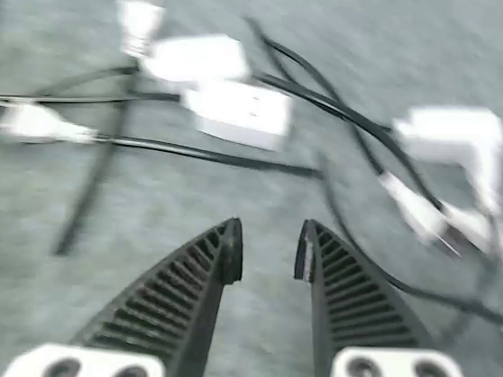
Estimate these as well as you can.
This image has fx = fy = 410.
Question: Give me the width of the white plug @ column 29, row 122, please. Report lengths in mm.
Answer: 19 millimetres

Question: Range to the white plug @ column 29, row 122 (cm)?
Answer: 21.7 centimetres

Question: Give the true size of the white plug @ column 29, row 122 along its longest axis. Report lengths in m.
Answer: 0.052 metres

